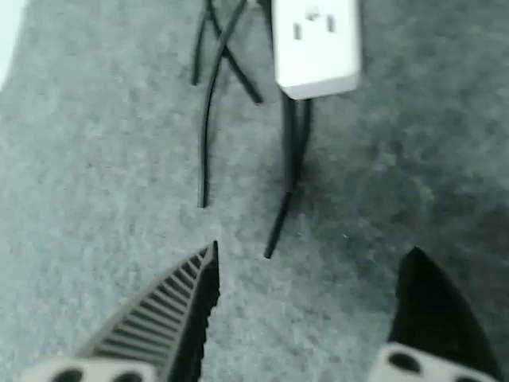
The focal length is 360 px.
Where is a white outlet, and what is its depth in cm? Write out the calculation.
Position in the image: (316, 35)
Edges: (275, 50), (360, 46)
Apparent size = sqrt((360 - 275)^2 + (50 - 46)^2) = 85 px
Real size: about 3.2 cm
Distance from the camera = focal length * real size / apparent size = 360 * 3.2 / 85 = 13.6 cm
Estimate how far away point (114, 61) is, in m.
0.253
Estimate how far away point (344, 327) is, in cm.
14.2
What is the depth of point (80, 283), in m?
0.271
